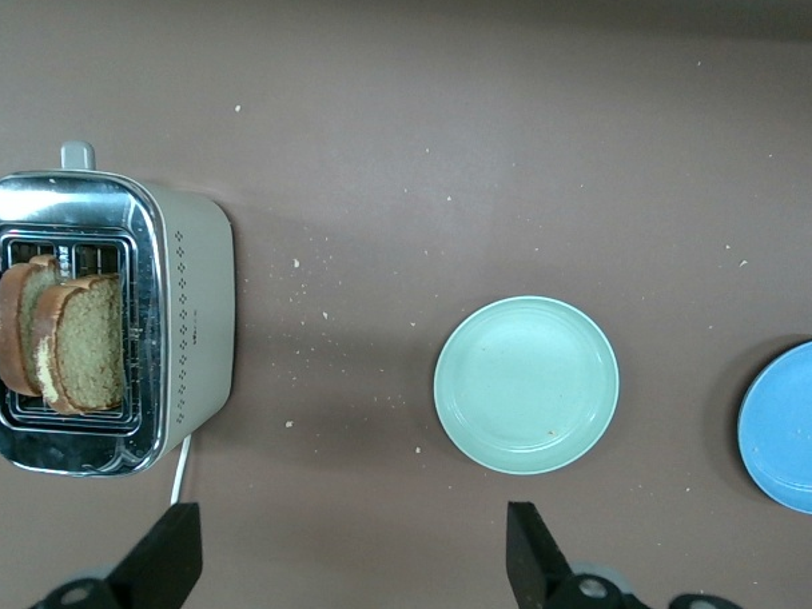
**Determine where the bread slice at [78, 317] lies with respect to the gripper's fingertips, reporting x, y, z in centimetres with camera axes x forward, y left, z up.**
(21.9, 22.2, 6.2)

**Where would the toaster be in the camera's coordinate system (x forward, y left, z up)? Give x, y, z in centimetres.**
(39.5, 21.6, 7.2)

